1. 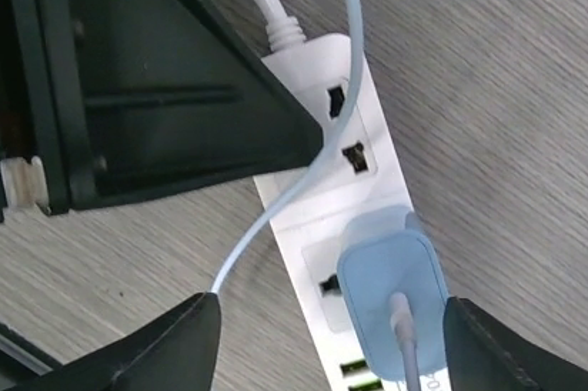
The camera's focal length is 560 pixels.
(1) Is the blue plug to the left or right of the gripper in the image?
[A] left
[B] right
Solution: [B]
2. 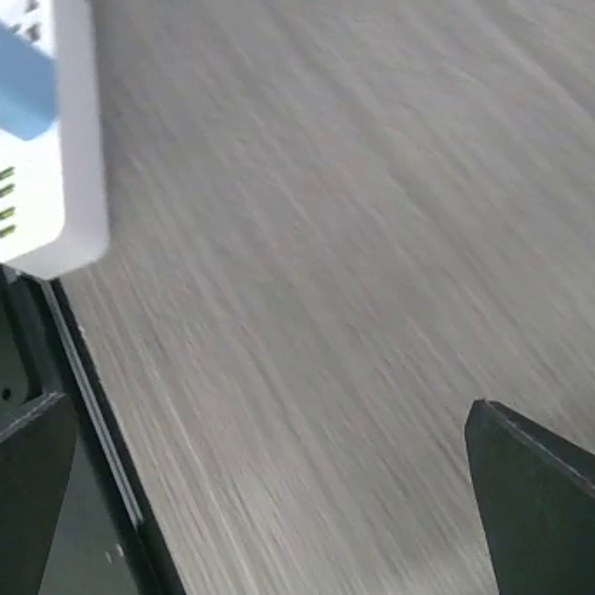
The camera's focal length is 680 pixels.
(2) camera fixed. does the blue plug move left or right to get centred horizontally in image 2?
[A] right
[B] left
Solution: [A]
